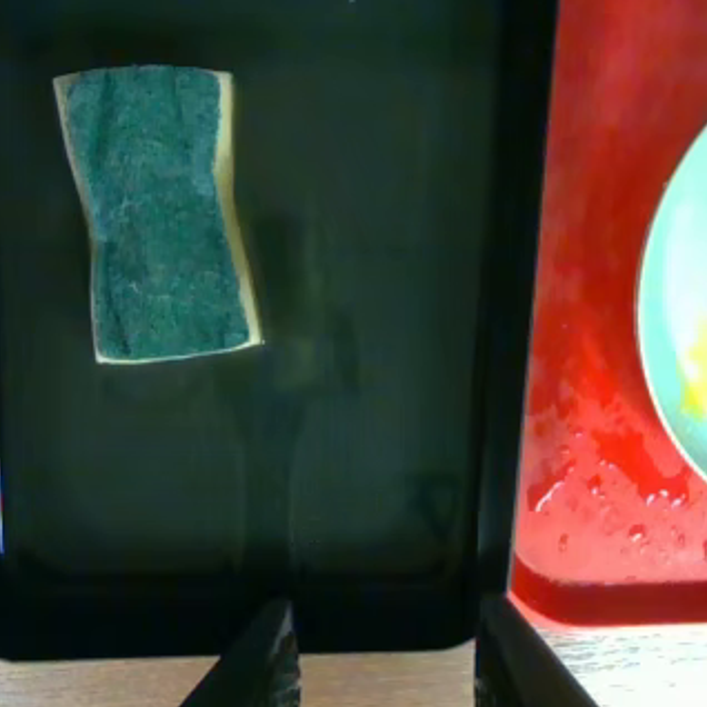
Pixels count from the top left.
I'm about to grab the sponge. How wide is it? Reply in plain English.
Answer:
4.5cm, roughly.
Give an estimate of the overall length of the sponge. Reply in plain English.
Answer:
Best guess, 8.9cm.
depth of the black tray located at (161, 492)
Reply in plain English.
Answer:
The camera is 26.8cm from the black tray located at (161, 492).
I'm trying to figure out if the sponge or the large red rectangular plastic tray located at (641, 554) is closer to the camera. Which? Reply in plain English.
Answer:
The sponge.
